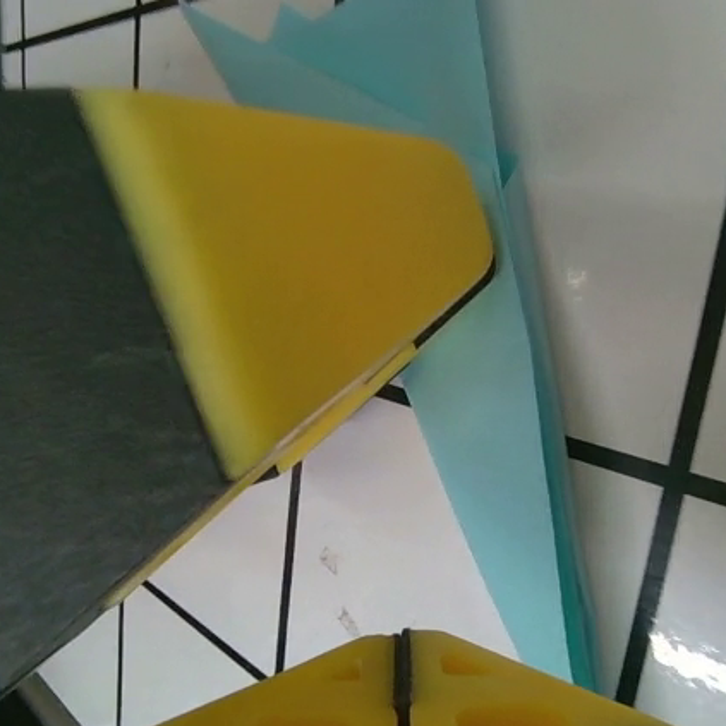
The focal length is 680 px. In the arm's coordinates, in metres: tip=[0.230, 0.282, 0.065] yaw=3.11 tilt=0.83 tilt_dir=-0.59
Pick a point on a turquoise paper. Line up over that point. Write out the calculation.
Turquoise paper: at (387, 64)
Spot straight below the gripper: (587, 581)
Offset right in the picture ≈ -0.046 m
Offset up in the picture ≈ 0.112 m
Picture right, in the arm's axes = (cos(yaw), sin(yaw)) = (cos(3.11), sin(3.11)) = (-1.000, 0.032)
Picture up, in the arm's axes = (-sin(yaw), cos(yaw)) = (-0.032, -1.000)
Move = offset right × picture right + offset up × picture up = -0.046 × (-1.000, 0.032) + 0.112 × (-0.032, -1.000) = (0.042, -0.113) m
New position = tip + move = (0.230, 0.282) + (0.042, -0.113) = (0.272, 0.169) m
Distance to move = √(0.042² + (-0.113)²) = 0.121 m
Lined up before the move (within 0.02 m)? 0.121 ≥ 0.02, so no
